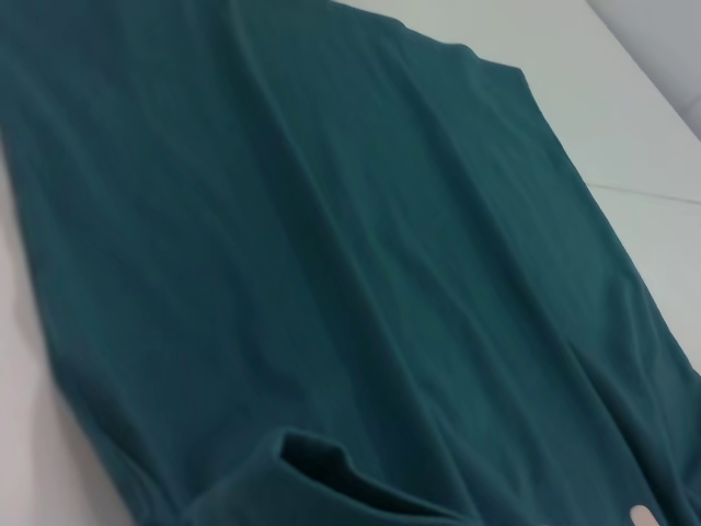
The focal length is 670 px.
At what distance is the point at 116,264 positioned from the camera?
11.88 inches

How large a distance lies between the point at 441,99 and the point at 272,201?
25.7cm

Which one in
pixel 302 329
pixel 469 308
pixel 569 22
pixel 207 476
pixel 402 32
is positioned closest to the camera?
pixel 207 476

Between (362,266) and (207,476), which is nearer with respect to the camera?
(207,476)

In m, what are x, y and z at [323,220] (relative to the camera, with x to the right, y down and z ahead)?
(-0.012, -0.028, 0.392)

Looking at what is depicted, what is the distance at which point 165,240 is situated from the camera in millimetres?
325

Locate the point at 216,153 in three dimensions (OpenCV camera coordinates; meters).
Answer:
(-0.073, -0.065, 0.384)

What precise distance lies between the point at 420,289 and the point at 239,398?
0.151 m

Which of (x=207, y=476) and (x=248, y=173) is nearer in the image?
(x=207, y=476)

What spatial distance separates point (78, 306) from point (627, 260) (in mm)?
446

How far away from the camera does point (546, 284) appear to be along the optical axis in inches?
18.78

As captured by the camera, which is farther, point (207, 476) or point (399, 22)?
point (399, 22)

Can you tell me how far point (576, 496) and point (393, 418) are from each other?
0.366ft

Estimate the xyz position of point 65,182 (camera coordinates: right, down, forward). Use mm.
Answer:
(-130, -40, 316)

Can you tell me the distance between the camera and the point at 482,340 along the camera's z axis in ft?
1.313

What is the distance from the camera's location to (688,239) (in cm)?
67.4

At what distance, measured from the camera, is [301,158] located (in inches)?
16.30

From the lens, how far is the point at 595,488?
0.365 metres

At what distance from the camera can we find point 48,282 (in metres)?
0.279

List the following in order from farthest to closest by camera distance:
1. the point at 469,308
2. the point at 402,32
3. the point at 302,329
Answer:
the point at 402,32 → the point at 469,308 → the point at 302,329

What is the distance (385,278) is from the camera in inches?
15.34

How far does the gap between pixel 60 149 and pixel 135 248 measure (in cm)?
6.4

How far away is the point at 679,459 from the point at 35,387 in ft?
1.222
